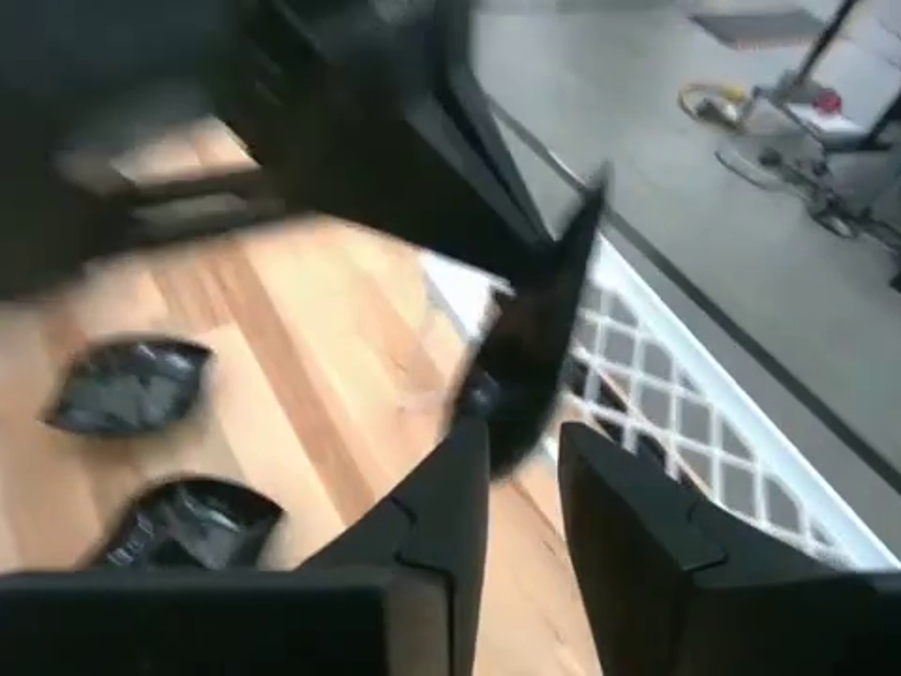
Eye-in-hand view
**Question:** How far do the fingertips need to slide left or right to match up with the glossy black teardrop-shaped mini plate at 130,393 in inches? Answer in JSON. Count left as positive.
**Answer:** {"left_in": 9.2}

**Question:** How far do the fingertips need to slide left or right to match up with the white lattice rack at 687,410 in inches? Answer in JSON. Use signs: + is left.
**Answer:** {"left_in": -4.4}

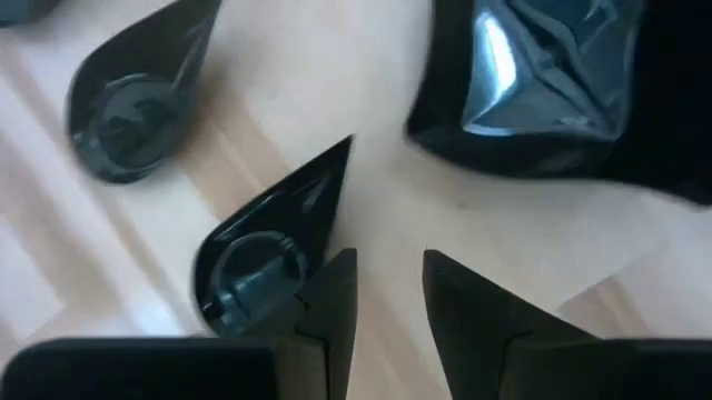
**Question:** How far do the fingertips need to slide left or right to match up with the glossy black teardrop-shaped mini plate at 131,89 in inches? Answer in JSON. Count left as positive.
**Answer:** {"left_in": 3.8}

